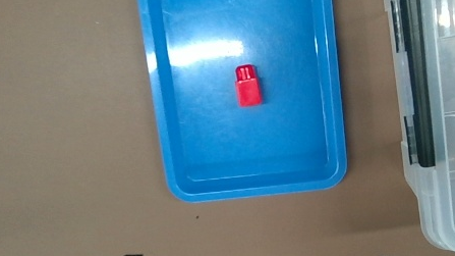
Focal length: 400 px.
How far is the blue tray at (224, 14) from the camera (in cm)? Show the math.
Actual size ≈ 26.4 cm
Edge pixels: (152, 89), (337, 66)
Size in the image = sqrt((337 - 152)^2 + (89 - 66)^2) = 186 px
Distance from the camera = focal length * actual size / size in the image = 400 * 26.4 / 186 = 56.8 cm
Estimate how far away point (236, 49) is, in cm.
57.4
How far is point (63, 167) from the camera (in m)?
0.603
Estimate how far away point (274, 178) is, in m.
0.592
